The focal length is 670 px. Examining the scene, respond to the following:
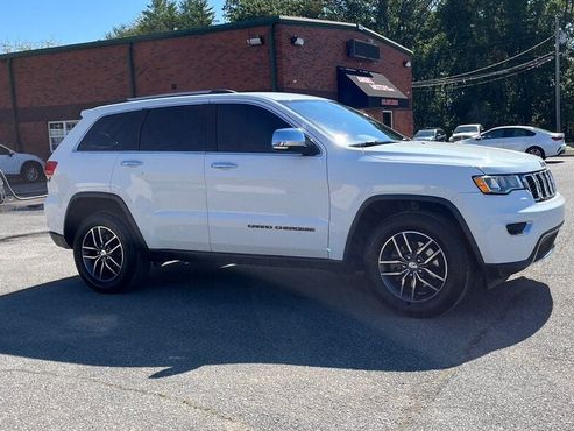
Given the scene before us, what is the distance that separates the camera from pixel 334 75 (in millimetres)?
22840

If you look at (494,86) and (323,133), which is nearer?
(323,133)

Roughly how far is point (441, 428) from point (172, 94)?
4.67 meters

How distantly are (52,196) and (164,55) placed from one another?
1664 centimetres

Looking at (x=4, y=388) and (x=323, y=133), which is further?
(x=323, y=133)

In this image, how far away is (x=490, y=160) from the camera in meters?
5.29

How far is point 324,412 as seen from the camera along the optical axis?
381cm

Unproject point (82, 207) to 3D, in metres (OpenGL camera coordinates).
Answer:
(-2.11, 0.08, -7.02)

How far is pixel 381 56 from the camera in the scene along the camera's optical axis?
26095 millimetres

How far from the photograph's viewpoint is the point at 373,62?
83.5 ft

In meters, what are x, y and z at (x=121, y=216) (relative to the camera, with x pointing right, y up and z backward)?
(-1.65, 0.00, -6.79)

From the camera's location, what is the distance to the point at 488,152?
18.8ft

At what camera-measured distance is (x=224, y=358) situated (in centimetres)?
479

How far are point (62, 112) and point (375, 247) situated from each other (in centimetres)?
2265

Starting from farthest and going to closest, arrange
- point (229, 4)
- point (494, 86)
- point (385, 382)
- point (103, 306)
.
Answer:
1. point (229, 4)
2. point (494, 86)
3. point (103, 306)
4. point (385, 382)

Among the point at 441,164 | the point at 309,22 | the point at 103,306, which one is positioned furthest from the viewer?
the point at 309,22

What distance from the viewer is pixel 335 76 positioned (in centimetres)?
2292

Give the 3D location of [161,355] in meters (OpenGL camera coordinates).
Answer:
(-0.91, -1.01, -4.92)

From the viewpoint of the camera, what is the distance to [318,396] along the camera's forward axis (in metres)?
4.04

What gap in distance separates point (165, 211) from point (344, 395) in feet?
9.97

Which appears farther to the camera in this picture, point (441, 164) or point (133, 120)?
point (133, 120)

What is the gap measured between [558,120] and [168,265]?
38.3m

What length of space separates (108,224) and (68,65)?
805 inches
